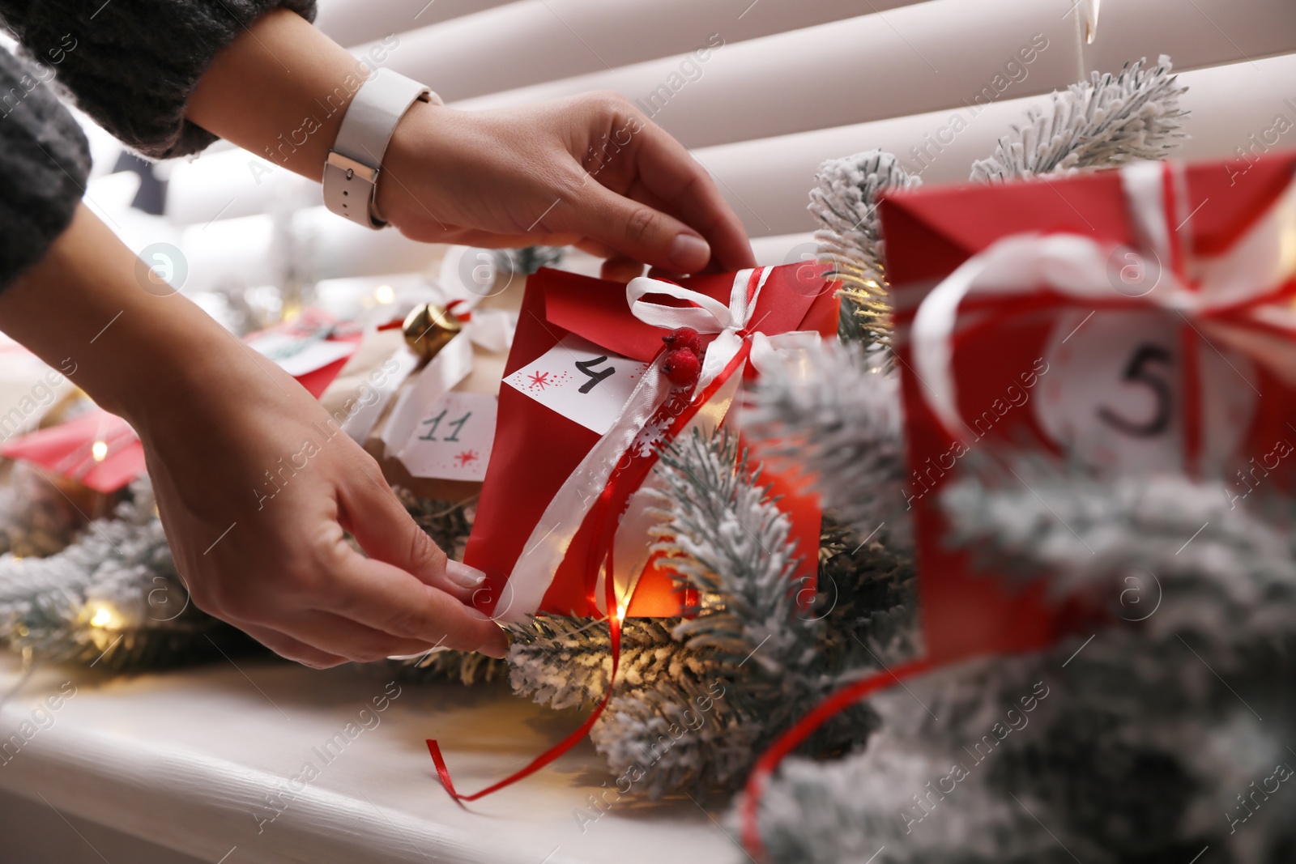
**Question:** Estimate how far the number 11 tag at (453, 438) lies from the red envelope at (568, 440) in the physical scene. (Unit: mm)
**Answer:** 85 mm

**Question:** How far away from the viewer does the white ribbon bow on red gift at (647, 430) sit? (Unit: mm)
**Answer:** 371 mm

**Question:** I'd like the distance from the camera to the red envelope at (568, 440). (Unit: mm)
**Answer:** 376 mm

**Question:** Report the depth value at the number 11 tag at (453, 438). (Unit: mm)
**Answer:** 438 mm

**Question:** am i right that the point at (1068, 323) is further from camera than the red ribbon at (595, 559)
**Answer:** No

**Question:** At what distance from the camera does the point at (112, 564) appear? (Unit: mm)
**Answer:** 503 mm

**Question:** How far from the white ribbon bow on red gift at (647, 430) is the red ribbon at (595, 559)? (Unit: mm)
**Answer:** 53 mm

